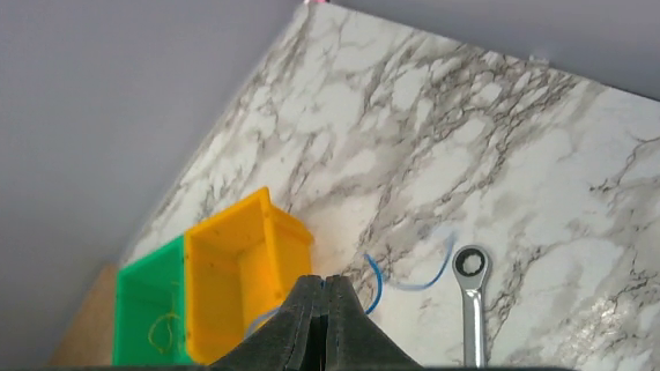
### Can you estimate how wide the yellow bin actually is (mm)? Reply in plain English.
144 mm or so.

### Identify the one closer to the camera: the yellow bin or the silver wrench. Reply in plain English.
The closer one is the silver wrench.

